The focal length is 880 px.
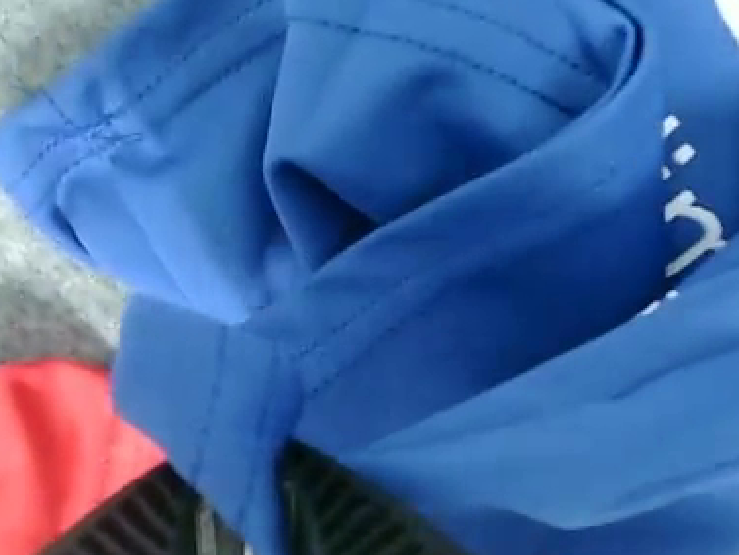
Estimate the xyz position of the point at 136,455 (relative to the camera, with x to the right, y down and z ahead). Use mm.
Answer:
(-51, 39, 189)

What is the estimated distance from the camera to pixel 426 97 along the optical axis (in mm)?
151

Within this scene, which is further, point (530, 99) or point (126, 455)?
point (126, 455)

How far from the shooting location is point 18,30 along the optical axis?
6.76 inches

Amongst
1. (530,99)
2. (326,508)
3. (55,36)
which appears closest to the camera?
(326,508)

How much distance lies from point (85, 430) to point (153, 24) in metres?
0.09

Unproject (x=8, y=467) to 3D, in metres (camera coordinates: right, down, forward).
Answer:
(-0.072, 0.038, 0.172)

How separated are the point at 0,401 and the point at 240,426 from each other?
0.256 ft

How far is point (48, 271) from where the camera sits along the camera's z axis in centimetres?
18.7

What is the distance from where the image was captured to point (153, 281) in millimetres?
175

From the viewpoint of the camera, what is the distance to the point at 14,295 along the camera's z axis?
0.619 feet

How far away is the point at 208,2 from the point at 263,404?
0.08m

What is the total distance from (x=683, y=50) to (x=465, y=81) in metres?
0.04

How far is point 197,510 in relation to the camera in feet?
0.38

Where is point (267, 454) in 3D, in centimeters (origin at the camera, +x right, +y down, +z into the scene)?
(-1.4, 2.4, 12.0)

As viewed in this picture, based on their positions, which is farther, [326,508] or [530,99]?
[530,99]

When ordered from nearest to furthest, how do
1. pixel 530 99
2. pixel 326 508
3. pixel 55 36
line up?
pixel 326 508, pixel 530 99, pixel 55 36

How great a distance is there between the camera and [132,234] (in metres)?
0.17

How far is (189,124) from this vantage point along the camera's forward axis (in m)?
0.17

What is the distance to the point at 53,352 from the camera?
193 millimetres

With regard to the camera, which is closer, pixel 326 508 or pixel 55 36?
pixel 326 508

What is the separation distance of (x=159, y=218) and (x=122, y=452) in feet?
0.18

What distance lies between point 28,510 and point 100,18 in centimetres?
9.8
